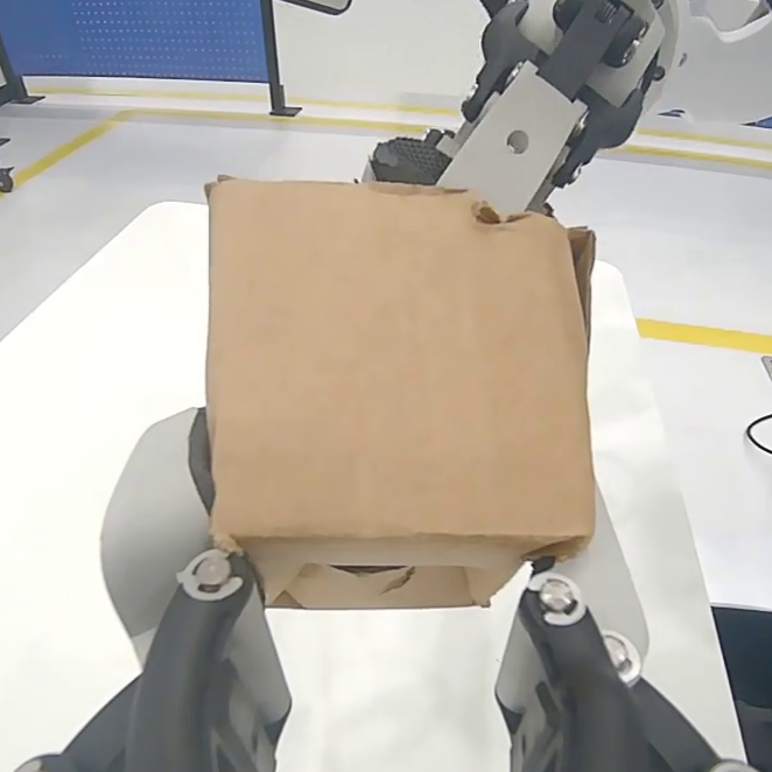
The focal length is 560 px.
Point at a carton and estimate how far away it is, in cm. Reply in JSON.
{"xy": [394, 364], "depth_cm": 10.3}
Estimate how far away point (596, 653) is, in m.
0.08
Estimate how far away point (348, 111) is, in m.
2.86
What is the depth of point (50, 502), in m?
0.38
